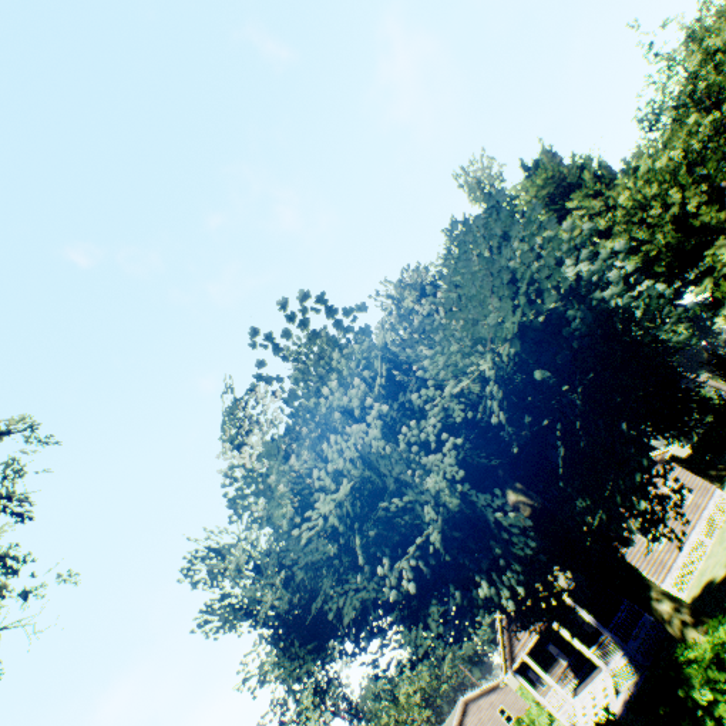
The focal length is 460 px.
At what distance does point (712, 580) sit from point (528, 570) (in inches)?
816

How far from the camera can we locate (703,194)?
32.8 m

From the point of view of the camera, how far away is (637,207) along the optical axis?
112ft

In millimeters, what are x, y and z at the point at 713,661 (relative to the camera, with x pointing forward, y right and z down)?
(8050, 6187, 5278)

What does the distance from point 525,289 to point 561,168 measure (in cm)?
3722

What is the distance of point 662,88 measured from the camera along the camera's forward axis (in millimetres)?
33368

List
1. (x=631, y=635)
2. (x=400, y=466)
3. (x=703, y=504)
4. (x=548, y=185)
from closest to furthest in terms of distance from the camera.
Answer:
(x=400, y=466) → (x=631, y=635) → (x=703, y=504) → (x=548, y=185)

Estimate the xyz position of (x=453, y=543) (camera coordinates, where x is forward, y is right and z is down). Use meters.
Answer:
(7.85, 1.56, 3.14)

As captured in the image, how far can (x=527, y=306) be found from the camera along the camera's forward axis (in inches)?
271

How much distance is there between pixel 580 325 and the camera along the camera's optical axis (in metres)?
7.09

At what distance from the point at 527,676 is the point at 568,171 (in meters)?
41.7

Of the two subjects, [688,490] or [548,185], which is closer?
[688,490]

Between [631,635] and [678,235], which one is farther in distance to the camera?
[678,235]

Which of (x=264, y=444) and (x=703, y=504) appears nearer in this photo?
(x=264, y=444)

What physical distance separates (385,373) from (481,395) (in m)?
2.26

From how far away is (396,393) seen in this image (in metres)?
10.2

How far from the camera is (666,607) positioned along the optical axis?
1016 centimetres

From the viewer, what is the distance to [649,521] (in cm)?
944

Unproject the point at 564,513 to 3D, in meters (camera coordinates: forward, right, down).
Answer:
(10.25, 4.51, 3.39)

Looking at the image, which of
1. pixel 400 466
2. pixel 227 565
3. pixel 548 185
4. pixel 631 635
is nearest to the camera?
pixel 400 466

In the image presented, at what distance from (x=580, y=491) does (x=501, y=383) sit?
292 centimetres

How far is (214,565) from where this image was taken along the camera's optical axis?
42.1 ft

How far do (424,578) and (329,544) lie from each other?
250 centimetres
